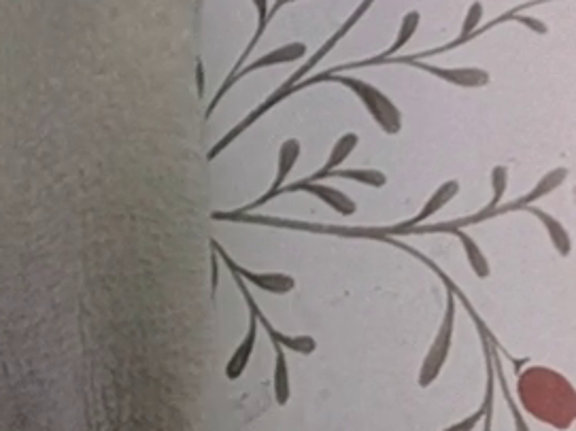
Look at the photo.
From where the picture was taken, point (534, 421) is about 3.9 inches away.
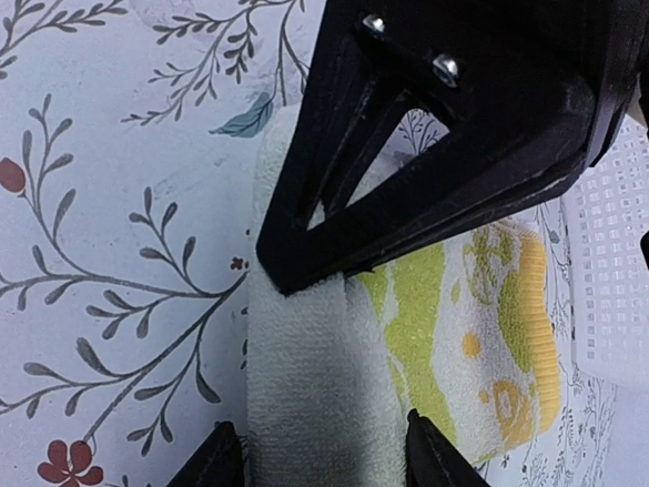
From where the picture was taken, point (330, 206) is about 3.9 inches away.
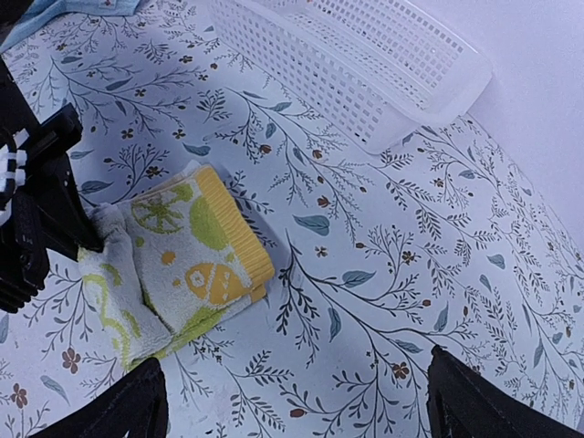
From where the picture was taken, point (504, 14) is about 11.7 inches away.
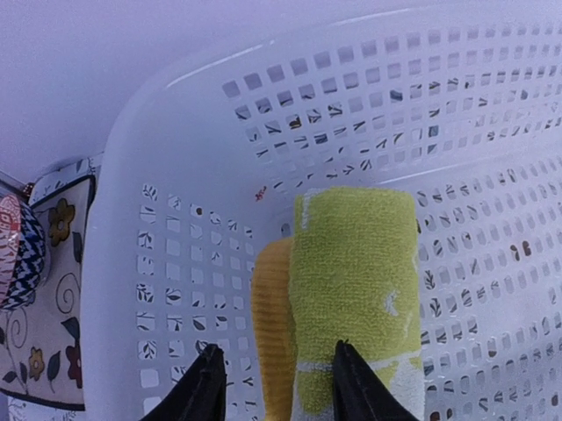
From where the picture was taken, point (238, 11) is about 6.1 inches away.
